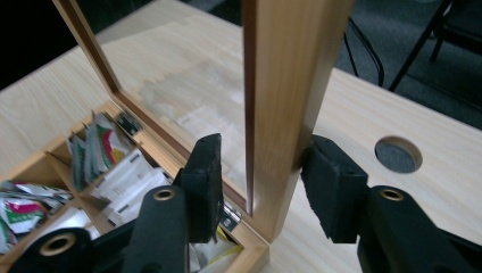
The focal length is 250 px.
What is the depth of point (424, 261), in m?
0.05
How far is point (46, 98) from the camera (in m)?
0.40
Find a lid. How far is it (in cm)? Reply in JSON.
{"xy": [293, 30], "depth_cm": 5.2}
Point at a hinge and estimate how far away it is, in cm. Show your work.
Position in the image: (231, 216)
Edge pixels: (221, 224), (235, 209)
Size in the image = √((235 − 221)² + (224 − 209)²) = 21 px
Physical size ≈ 1.6 cm
Depth = focal length × physical size ÷ size in the image = 250 × 1.6 ÷ 21 = 19.0 cm
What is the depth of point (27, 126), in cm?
36.9
